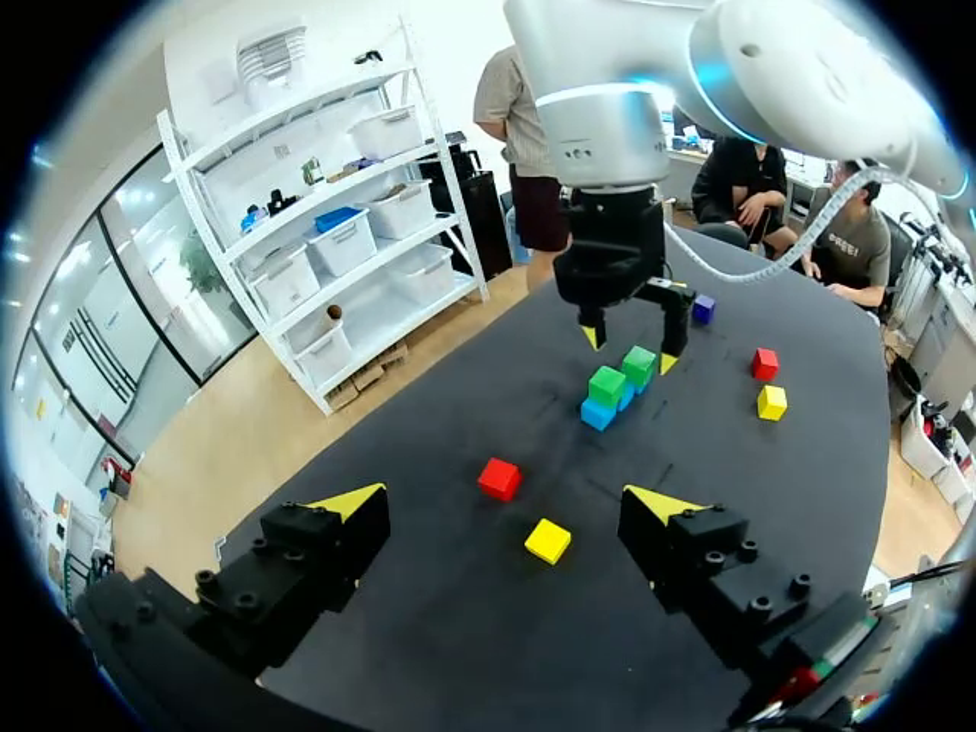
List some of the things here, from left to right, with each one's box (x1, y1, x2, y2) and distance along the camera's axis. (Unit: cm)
white metal shelf: [223, 143, 438, 262], 104.4 cm
white storage bin: [250, 244, 320, 319], 108.7 cm
white metal shelf: [268, 215, 459, 337], 136.2 cm
white storage bin: [297, 322, 352, 386], 140.3 cm
white storage bin: [307, 210, 377, 278], 121.4 cm
white metal shelf: [316, 271, 479, 396], 165.2 cm
white storage bin: [349, 105, 424, 160], 103.7 cm
white storage bin: [366, 180, 436, 239], 136.1 cm
white storage bin: [390, 242, 454, 305], 158.0 cm
red cube: [479, 458, 522, 502], 30.3 cm
yellow cube: [525, 518, 572, 566], 25.2 cm
blue cube: [581, 398, 616, 432], 34.1 cm
green cube: [589, 366, 627, 409], 31.8 cm
green cube: [622, 346, 657, 389], 33.6 cm
blue cube: [692, 294, 717, 325], 41.5 cm
red cube: [752, 348, 779, 381], 31.7 cm
yellow cube: [758, 384, 788, 421], 28.0 cm

